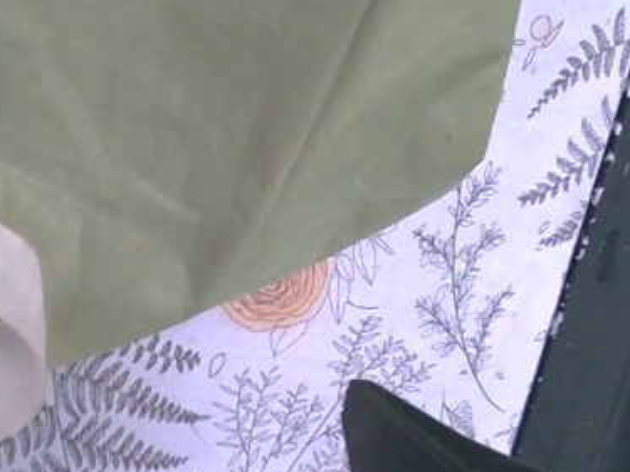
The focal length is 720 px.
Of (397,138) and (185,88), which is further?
(397,138)

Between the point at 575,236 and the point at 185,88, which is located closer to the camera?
the point at 185,88

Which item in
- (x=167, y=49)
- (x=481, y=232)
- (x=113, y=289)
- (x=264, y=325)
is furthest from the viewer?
(x=481, y=232)

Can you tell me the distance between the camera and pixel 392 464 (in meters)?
0.122

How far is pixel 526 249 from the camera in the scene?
0.911ft

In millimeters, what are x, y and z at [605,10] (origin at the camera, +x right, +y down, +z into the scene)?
(91, -72, 263)

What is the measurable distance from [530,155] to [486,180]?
0.057 feet

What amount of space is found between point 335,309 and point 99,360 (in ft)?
0.271

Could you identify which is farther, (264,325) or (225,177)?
(264,325)

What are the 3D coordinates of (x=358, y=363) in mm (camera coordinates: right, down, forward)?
(15, 46, 264)

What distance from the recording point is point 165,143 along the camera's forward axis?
0.162 meters

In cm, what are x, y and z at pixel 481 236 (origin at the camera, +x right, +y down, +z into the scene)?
(5.6, 0.1, 26.9)

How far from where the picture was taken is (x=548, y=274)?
0.931 feet

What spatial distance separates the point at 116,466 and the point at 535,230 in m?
0.169

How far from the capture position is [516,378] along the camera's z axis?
29.2 cm

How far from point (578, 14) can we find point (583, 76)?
20mm

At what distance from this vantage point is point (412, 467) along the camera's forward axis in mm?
112

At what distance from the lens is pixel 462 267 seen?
27.0 centimetres

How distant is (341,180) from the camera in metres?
0.184

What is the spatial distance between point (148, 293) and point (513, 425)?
0.178 meters

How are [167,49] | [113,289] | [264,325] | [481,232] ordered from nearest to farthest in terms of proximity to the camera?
[167,49] → [113,289] → [264,325] → [481,232]

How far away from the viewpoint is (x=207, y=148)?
0.163 m

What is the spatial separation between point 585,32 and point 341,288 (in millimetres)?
114
